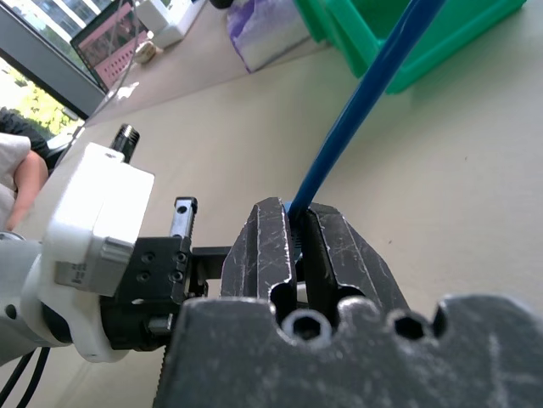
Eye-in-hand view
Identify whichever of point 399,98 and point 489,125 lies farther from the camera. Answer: point 399,98
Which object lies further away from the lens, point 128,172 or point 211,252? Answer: point 211,252
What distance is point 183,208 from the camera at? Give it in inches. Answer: roughly 7.5 inches
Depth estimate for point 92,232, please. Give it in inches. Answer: roughly 4.3 inches
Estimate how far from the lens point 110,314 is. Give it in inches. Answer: roughly 5.6 inches
